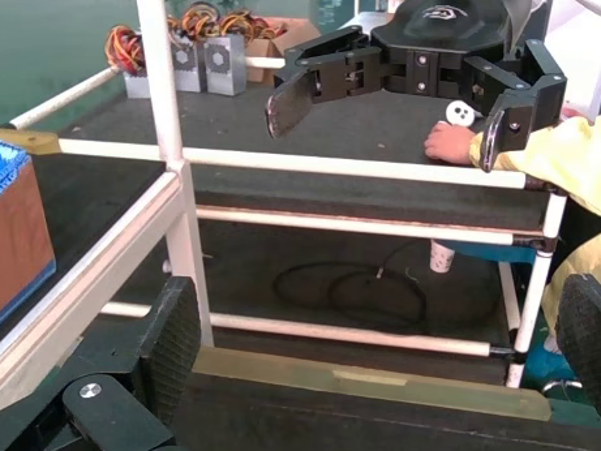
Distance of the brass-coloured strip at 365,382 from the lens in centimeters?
I'd estimate 60.4 cm.
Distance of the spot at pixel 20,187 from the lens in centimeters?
I'd estimate 37.4 cm.
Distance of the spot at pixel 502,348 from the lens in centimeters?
I'd estimate 114.4 cm.
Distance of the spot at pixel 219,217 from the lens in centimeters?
I'd estimate 109.1 cm.
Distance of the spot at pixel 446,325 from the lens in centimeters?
I'd estimate 127.7 cm.
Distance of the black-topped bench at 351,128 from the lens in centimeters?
I'd estimate 131.9 cm.
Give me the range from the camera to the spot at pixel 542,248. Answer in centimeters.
About 98.8 cm.
